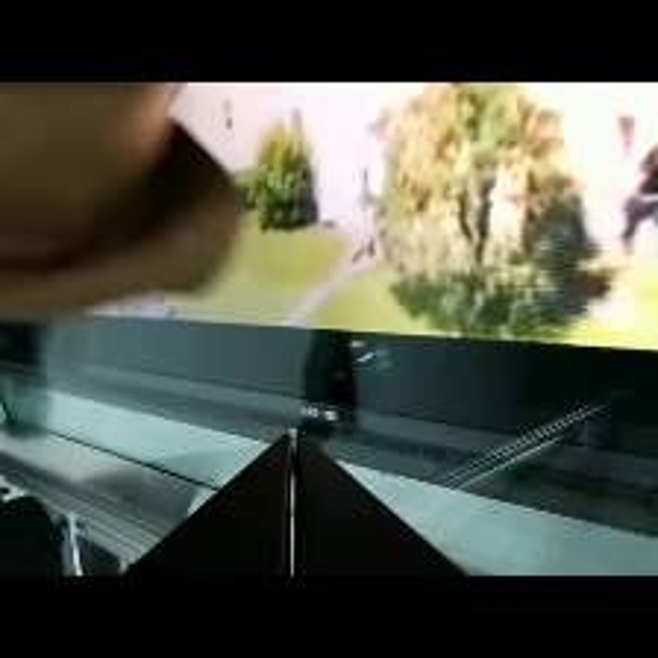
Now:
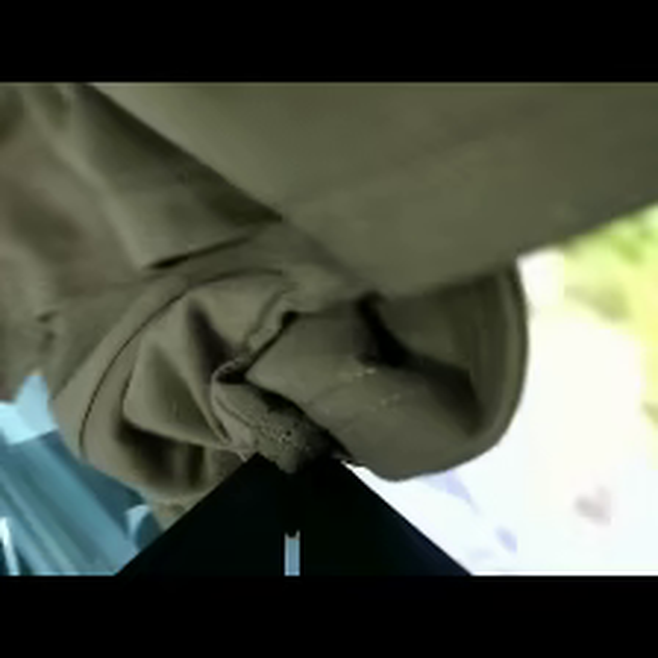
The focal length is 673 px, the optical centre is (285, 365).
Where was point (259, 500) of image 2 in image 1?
on the gripper
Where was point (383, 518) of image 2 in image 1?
on the gripper
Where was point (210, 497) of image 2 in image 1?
on the gripper
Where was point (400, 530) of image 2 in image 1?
on the gripper
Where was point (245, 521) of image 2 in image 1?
on the gripper
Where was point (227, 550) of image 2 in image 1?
on the gripper
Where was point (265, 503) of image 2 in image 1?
on the gripper
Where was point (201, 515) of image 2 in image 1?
on the gripper
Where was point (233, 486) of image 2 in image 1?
on the gripper
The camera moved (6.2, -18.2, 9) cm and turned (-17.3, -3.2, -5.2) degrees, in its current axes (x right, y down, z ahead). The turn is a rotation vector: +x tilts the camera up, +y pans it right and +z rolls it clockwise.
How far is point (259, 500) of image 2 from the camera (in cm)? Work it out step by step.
In image 1: it moves with the camera, so can't triangulate
Depth by eye ≈ 15.1 cm
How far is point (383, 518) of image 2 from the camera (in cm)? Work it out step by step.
In image 1: it moves with the camera, so can't triangulate
Depth by eye ≈ 14.2 cm
